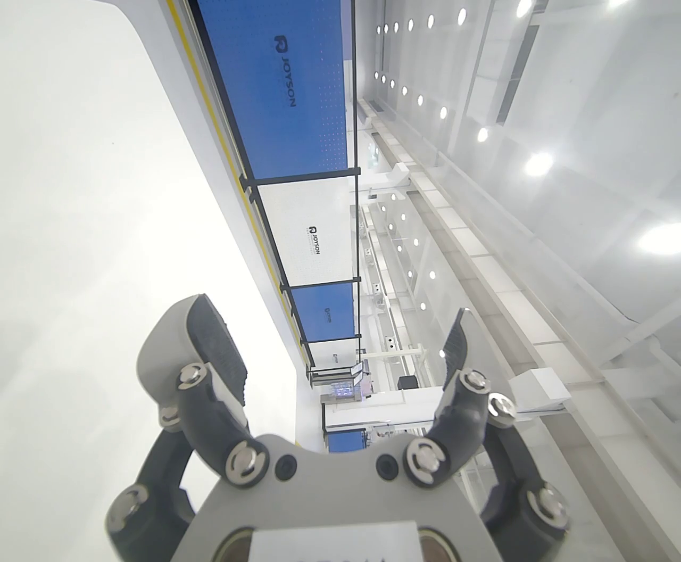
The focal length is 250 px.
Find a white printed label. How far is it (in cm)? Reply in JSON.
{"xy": [376, 541], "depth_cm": 4.5}
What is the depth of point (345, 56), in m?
1.642
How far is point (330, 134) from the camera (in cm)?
189.7
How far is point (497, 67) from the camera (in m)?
3.267
